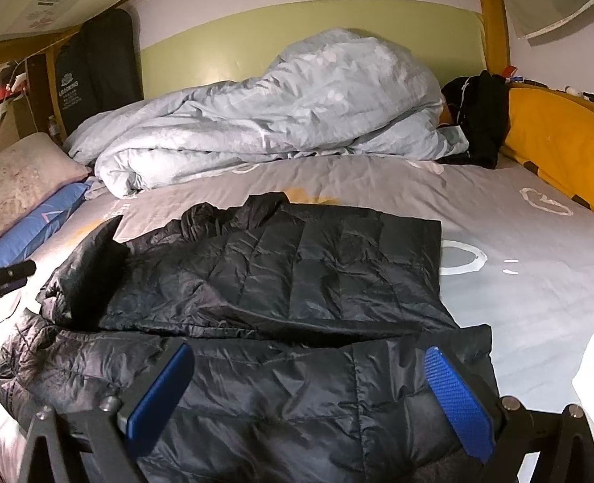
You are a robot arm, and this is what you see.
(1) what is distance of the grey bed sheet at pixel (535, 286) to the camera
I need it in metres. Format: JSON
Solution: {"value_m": 0.212}
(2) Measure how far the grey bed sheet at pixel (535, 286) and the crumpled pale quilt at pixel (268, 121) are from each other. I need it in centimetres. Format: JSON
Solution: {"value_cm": 66.8}
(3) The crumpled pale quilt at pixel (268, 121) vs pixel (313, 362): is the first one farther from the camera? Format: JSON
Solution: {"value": true}
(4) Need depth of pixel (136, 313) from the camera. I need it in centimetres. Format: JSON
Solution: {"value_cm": 26.1}
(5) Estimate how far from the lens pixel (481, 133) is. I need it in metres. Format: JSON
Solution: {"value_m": 0.590}
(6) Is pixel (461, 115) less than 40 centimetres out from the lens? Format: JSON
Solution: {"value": false}
